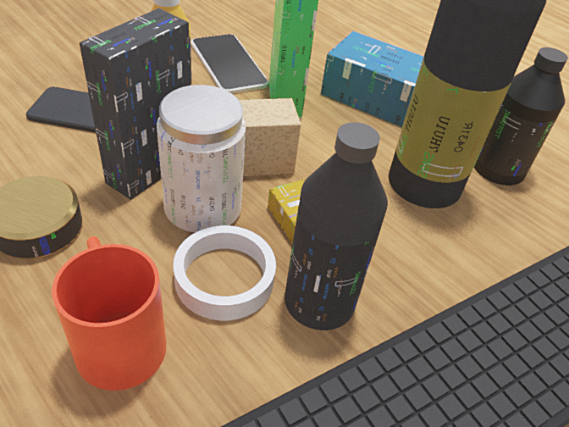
Estimate how far from the lens the bottle at column 524, row 119 is. In centimetres, please. No need to be exact. Digits only.
=> 60
Which has the larger distance to the camera, point column 332, row 5 or the mug at column 107, row 298?
=> point column 332, row 5
Would you say the box at column 134, row 93 sits under 30cm away from the camera? Return a boolean.
=> False
I need to know which of point column 529, row 195 and point column 123, row 171 is farther from the camera.
=> point column 529, row 195
Estimate depth: point column 427, row 150. In centimetres, please. No need to be exact. Digits only.
=> 58
From the camera's point of view, is point column 177, row 294 more than 30cm away? Return a boolean.
=> True
